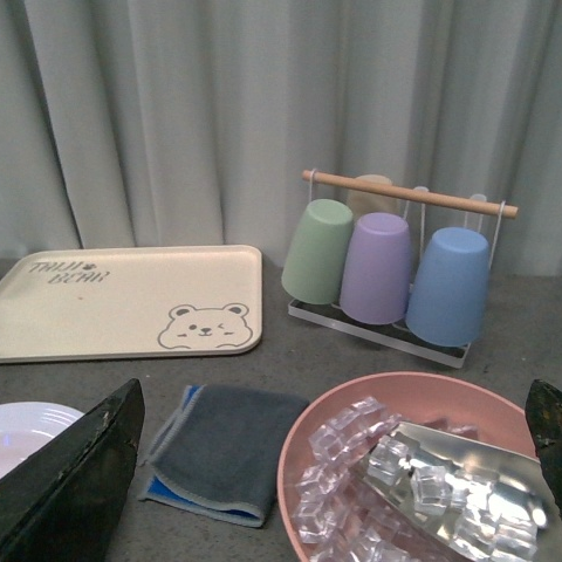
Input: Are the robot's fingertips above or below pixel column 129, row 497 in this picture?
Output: above
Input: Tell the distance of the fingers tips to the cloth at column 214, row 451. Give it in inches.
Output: approximately 13.8 inches
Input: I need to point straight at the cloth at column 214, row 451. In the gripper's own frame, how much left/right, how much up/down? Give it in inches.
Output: left: 2.9 inches, down: 10.6 inches
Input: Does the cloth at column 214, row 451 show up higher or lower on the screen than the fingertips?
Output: lower
